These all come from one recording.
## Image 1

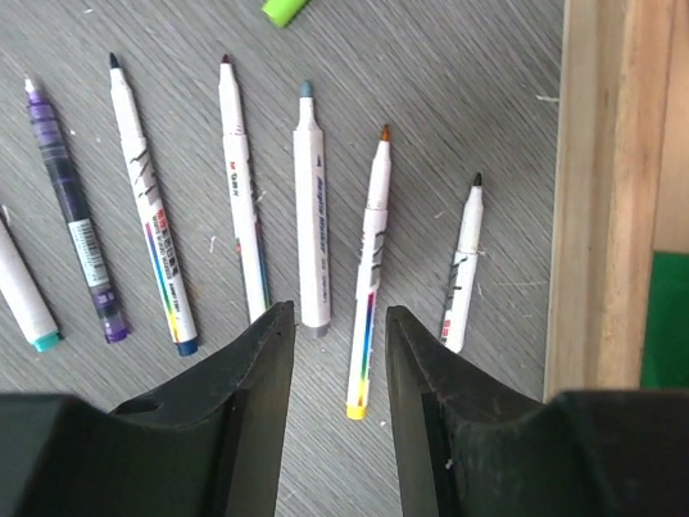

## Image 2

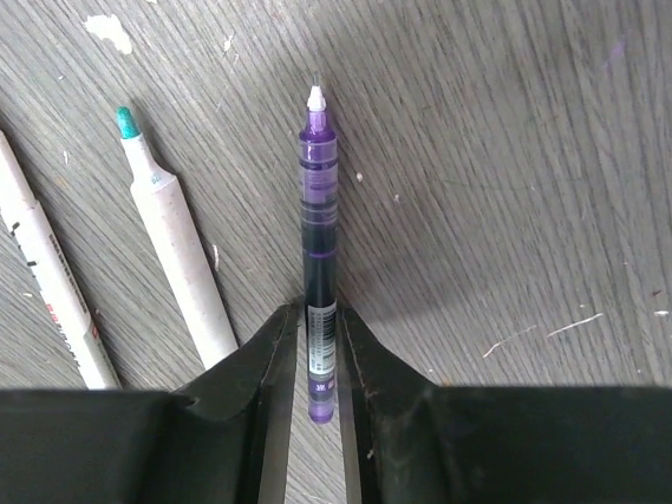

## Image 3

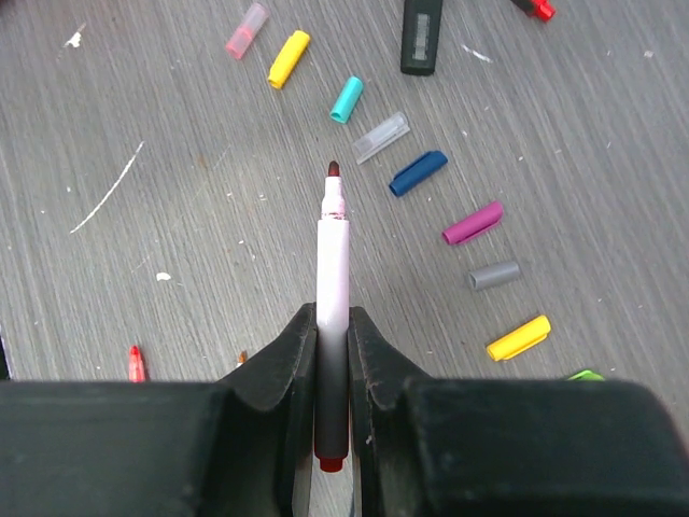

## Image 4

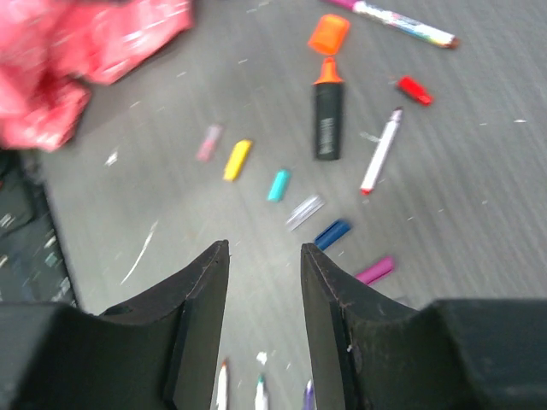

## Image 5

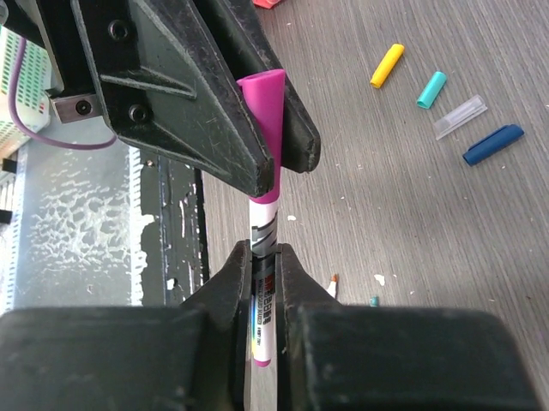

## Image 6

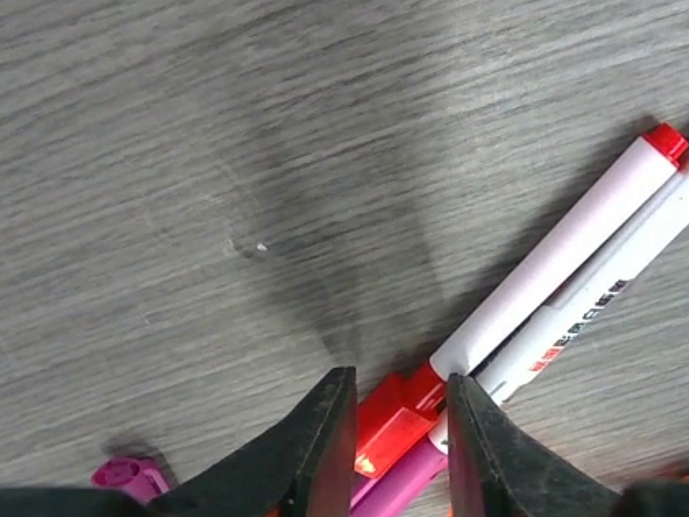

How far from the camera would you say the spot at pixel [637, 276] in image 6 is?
5.6 in.
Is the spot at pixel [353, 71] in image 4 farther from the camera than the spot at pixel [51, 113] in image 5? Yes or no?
No.
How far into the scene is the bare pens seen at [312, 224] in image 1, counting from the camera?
8.6 in.
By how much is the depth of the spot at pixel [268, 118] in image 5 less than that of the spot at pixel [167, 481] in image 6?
3.1 in.
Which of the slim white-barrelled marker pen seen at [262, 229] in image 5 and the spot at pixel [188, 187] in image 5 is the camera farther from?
The spot at pixel [188, 187] in image 5.
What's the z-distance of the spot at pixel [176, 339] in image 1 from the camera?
9.0 in.
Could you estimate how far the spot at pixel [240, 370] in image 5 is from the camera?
2.6 in.
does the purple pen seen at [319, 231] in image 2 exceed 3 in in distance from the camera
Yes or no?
Yes.
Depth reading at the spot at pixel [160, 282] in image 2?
5.8 in.
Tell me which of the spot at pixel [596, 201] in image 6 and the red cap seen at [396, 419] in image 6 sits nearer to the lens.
The spot at pixel [596, 201] in image 6.
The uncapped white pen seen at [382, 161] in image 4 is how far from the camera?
12.3 in.
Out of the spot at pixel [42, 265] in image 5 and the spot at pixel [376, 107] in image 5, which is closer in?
The spot at pixel [376, 107] in image 5.
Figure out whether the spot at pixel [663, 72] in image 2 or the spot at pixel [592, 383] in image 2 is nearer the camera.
The spot at pixel [663, 72] in image 2.
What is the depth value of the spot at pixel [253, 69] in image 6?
4.8 in.
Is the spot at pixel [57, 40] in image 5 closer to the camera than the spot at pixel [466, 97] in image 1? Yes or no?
Yes.
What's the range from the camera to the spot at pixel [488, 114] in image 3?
11.7 in.
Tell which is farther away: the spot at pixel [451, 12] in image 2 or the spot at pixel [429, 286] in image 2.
The spot at pixel [429, 286] in image 2.
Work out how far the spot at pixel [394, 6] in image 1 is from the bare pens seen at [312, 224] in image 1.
3.8 in.
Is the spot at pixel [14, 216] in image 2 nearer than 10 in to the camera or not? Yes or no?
Yes.
